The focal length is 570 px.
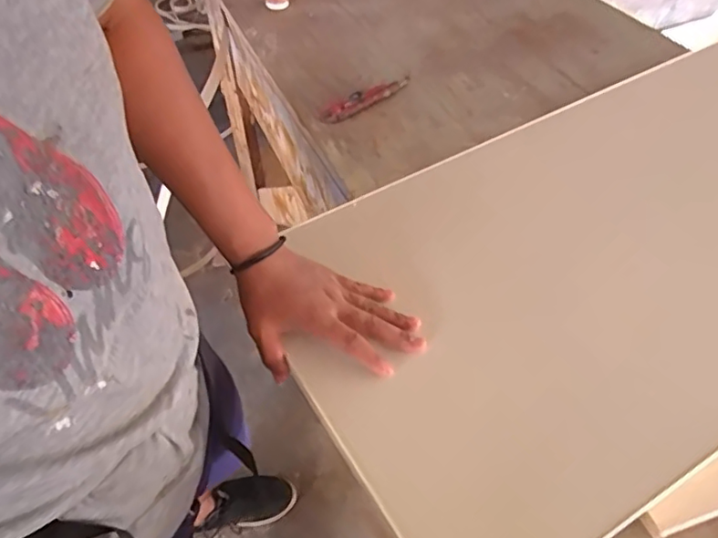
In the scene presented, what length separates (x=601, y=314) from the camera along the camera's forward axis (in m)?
0.80

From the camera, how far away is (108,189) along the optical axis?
28.6 cm

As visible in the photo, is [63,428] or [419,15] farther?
[419,15]

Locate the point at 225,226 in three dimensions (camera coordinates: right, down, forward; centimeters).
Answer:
(-11.2, -3.5, 47.6)

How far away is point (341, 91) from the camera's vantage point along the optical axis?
849 mm

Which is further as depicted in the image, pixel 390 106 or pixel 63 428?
pixel 390 106

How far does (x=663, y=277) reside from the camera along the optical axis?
30.58 inches

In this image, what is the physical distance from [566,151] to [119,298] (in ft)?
2.42

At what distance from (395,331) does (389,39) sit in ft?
2.14

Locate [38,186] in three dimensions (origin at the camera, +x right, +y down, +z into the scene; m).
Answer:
(-0.142, -0.037, 0.250)

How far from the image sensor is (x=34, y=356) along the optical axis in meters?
0.27

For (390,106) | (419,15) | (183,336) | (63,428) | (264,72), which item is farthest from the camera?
(419,15)

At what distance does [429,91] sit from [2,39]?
2.289 feet

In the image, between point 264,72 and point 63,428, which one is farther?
point 264,72

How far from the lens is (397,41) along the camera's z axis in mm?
972

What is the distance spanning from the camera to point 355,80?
0.88 metres

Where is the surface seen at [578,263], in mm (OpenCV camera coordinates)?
(315, -7, 831)

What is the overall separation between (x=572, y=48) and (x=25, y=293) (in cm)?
88.8

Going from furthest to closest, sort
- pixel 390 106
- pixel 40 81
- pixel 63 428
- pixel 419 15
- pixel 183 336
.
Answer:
1. pixel 419 15
2. pixel 390 106
3. pixel 183 336
4. pixel 63 428
5. pixel 40 81

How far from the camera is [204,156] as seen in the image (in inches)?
18.21

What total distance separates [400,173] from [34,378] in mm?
534

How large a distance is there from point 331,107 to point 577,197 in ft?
1.25

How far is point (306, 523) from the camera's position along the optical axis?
1.22 m
